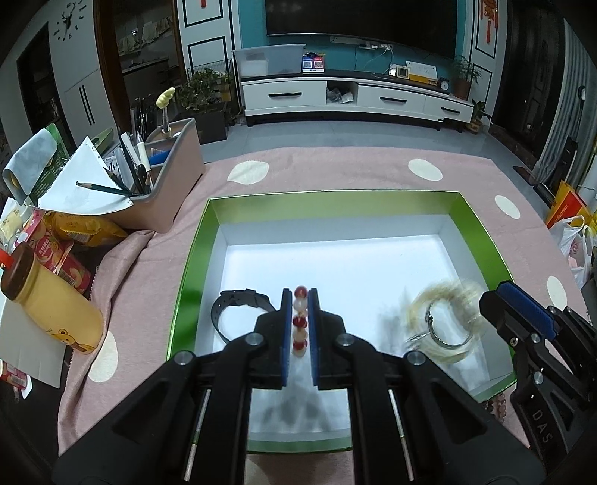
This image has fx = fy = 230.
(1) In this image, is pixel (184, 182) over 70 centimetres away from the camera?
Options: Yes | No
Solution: No
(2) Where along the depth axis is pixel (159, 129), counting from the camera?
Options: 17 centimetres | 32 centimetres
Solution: 32 centimetres
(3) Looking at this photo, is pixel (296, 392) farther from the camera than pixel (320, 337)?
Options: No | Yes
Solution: Yes
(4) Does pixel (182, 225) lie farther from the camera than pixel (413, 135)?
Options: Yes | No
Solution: No
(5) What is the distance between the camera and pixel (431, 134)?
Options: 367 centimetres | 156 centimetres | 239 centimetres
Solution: 156 centimetres
